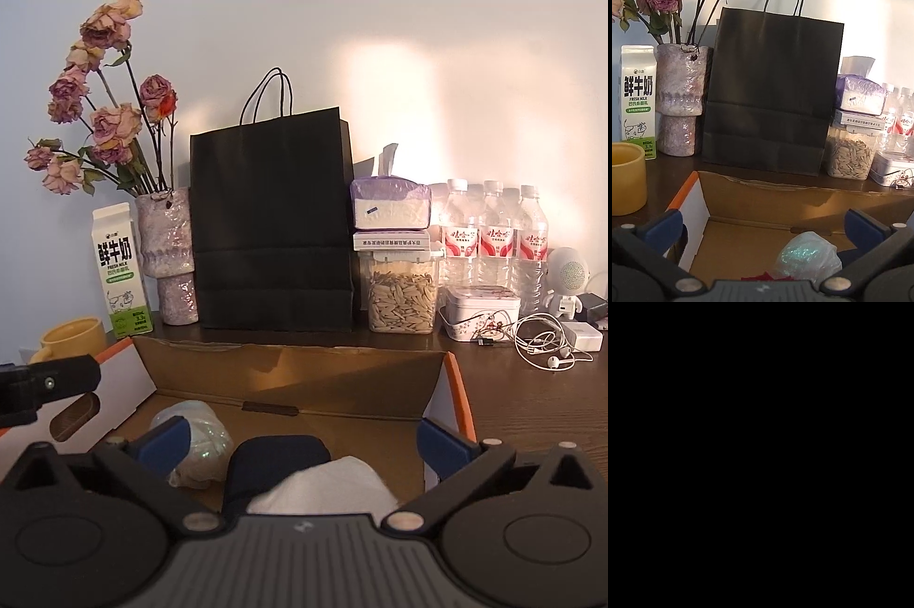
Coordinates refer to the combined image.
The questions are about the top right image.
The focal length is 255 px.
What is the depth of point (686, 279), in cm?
6.0
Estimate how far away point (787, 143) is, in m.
0.517
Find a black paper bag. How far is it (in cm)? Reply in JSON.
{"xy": [770, 91], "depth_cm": 49.4}
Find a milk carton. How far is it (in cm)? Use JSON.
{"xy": [638, 102], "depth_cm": 44.2}
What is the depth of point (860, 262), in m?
0.069
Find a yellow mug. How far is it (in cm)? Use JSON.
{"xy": [612, 179], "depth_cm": 27.7}
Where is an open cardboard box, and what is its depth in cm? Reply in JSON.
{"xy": [799, 193], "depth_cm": 32.0}
